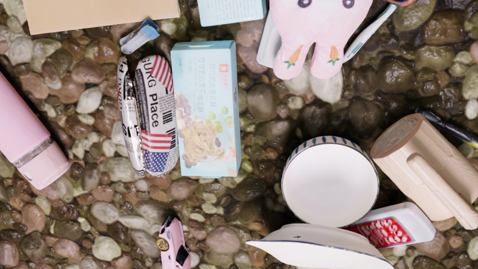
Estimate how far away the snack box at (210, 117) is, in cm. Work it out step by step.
Edges: (202, 41), (210, 178)
True span ≈ 17.5 cm
Span in pixels = √((210 - 202)² + (178 - 41)²) = 137 px
Focal length ≈ 520 px
Distance = focal length × true span / span in pixels = 520 × 17.5 / 137 = 66.4 cm
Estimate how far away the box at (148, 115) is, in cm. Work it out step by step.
Edges: (143, 57), (153, 176)
True span ≈ 15.6 cm
Span in pixels = √((153 - 143)² + (176 - 57)²) = 119 px
Distance = focal length × true span / span in pixels = 520 × 15.6 / 119 = 68.2 cm
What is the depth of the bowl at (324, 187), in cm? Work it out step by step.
Edges: (281, 181), (379, 181)
True span ≈ 12.4 cm
Span in pixels = 379 - 281 = 98 px
Distance = focal length × true span / span in pixels = 520 × 12.4 / 98 = 65.8 cm
